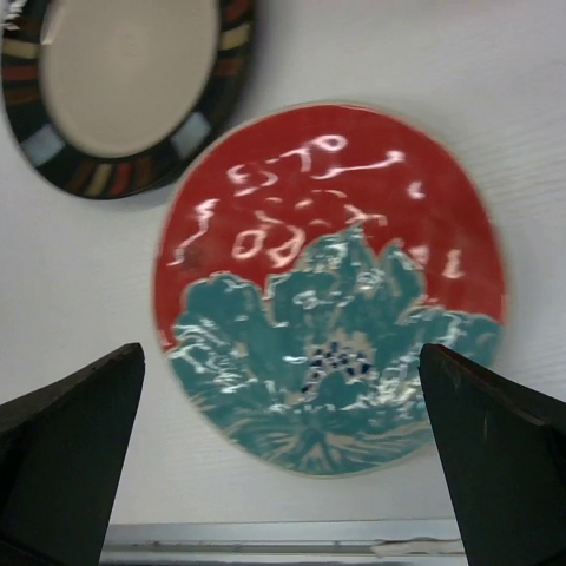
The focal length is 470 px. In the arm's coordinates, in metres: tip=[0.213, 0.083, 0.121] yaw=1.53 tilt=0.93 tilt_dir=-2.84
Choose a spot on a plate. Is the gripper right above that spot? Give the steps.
Plate: at (328, 247)
Where the gripper would land: (373, 328)
Error right in the picture ≈ -0.027 m
Error up in the picture ≈ 0.049 m
Picture right, in the arm's axes = (cos(yaw), sin(yaw)) = (cos(1.53), sin(1.53)) = (0.041, 0.999)
Picture up, in the arm's axes = (-sin(yaw), cos(yaw)) = (-0.999, 0.041)
Move = error right × picture right + error up × picture up = -0.027 × (0.041, 0.999) + 0.049 × (-0.999, 0.041) = (-0.050, -0.025) m
Goal = tip + move = (0.213, 0.083) + (-0.050, -0.025) = (0.163, 0.058) m
Length of the move = √((-0.050)² + (-0.025)²) = 0.056 m
Lined up (within 0.02 m)? 0.056 ≥ 0.02, so no
